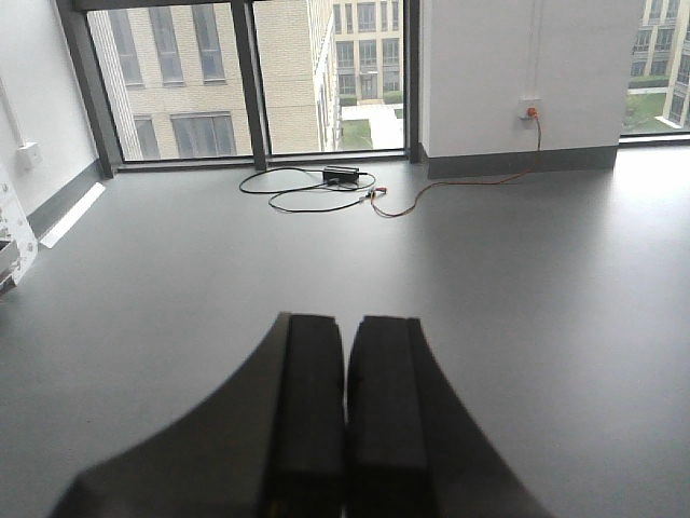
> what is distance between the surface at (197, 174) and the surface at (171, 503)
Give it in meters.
3.003 meters
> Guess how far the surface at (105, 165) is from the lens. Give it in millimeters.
3108 millimeters
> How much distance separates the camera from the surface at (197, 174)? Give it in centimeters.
295.7 centimeters
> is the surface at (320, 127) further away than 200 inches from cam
No
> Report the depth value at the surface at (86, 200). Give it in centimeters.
275.8 centimeters
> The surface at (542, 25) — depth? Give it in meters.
2.682 meters
